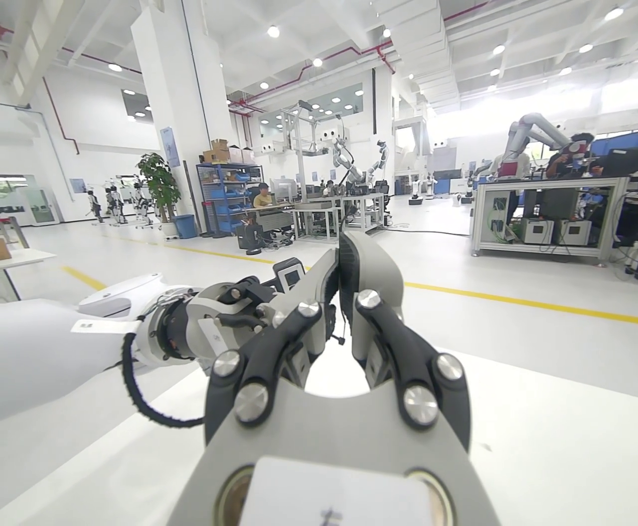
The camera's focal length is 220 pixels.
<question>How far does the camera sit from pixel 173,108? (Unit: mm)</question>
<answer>around 3880 mm</answer>
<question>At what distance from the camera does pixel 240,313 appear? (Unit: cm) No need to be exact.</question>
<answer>around 17 cm</answer>
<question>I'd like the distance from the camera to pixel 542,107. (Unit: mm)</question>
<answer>around 5369 mm</answer>
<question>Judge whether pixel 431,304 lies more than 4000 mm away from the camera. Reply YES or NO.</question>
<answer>NO</answer>
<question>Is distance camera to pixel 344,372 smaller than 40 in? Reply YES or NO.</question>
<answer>YES</answer>
